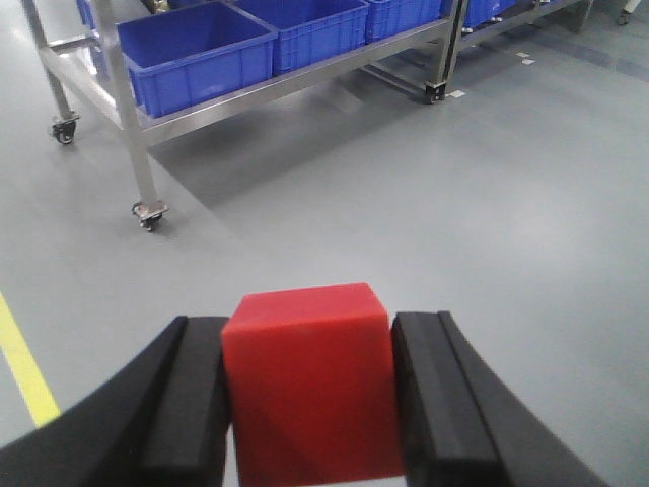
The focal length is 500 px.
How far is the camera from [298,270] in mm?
1520

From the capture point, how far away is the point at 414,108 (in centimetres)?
229.7

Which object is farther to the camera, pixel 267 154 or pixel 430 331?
pixel 267 154

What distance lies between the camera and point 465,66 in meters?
2.645

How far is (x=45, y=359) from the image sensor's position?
50.17 inches

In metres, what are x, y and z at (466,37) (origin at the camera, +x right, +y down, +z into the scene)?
(0.691, -0.834, 2.270)

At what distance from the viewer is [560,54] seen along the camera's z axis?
2.775 meters

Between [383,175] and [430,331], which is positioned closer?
[430,331]

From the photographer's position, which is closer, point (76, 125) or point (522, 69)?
point (76, 125)

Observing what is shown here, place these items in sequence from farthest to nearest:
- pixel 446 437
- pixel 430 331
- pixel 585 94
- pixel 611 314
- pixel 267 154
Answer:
pixel 585 94, pixel 267 154, pixel 611 314, pixel 430 331, pixel 446 437

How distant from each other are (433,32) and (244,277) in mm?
1299

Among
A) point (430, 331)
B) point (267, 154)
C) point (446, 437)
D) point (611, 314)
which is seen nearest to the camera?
point (446, 437)

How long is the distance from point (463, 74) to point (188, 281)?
183.1cm

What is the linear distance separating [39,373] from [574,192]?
5.908 feet

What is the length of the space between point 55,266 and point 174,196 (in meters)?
0.450

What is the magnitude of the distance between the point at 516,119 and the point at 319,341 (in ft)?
7.743

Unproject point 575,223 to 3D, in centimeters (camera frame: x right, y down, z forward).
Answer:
(88.8, 0.6, 170.9)

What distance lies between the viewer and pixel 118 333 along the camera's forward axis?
4.381ft

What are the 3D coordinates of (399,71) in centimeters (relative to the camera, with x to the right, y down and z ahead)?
(44.1, -77.7, 259.1)

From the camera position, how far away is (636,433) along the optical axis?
1.156 metres

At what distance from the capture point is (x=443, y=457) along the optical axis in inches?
2.89

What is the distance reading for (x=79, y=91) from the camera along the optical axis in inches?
62.84

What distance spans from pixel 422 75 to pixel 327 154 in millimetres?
877
